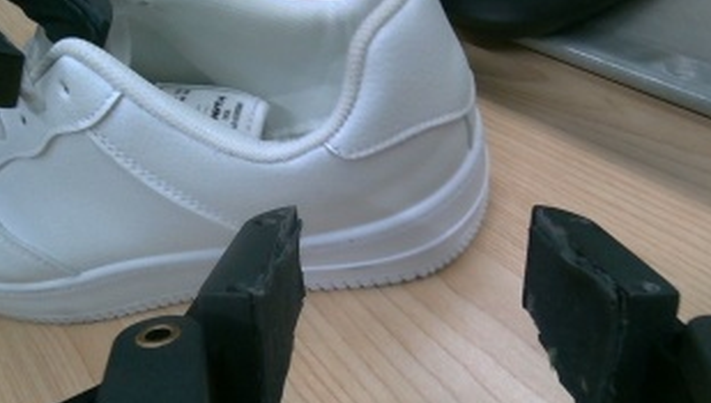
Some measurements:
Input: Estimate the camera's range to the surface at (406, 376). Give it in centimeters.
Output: The camera is 16.9cm from the surface at (406, 376).
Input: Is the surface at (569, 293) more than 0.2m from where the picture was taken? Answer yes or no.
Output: No
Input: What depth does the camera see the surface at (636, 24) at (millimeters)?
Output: That's 238mm.
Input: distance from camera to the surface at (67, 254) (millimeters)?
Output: Roughly 185mm from the viewpoint.
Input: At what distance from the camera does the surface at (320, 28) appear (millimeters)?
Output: It's about 199mm away.
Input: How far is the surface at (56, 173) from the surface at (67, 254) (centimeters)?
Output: Just about 3.3cm.
